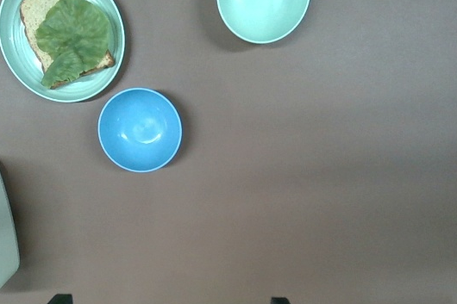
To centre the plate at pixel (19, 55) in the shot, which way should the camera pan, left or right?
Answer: left
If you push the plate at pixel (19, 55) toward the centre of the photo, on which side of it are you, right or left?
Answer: left
